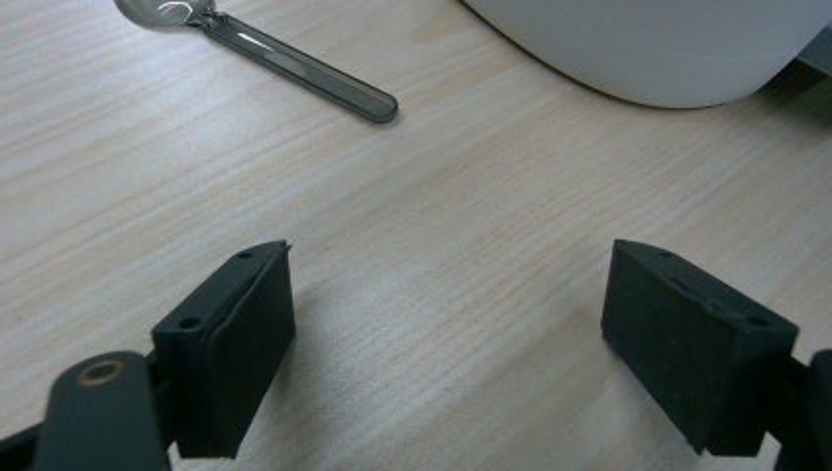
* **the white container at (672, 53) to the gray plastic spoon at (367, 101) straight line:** 3.7 inches
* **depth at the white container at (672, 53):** 4.9 inches
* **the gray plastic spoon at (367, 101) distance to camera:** 5.6 inches
